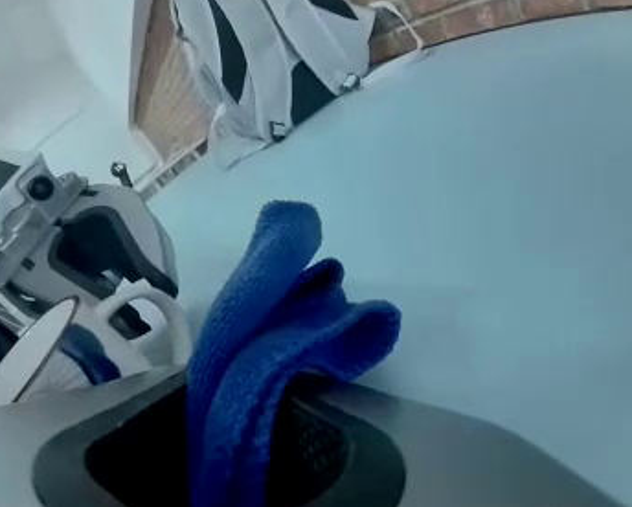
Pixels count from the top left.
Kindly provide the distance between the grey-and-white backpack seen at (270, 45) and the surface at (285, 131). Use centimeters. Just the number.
15.7
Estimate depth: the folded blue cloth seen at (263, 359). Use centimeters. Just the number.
8.4
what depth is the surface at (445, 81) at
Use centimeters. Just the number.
32.8
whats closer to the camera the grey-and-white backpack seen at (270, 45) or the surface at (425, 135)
surface at (425, 135)
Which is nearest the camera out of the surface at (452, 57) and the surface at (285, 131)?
surface at (452, 57)
